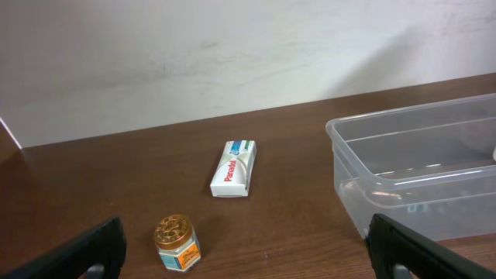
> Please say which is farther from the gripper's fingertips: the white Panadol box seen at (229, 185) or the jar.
white Panadol box
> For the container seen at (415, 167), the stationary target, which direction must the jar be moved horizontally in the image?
right
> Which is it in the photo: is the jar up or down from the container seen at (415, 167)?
down
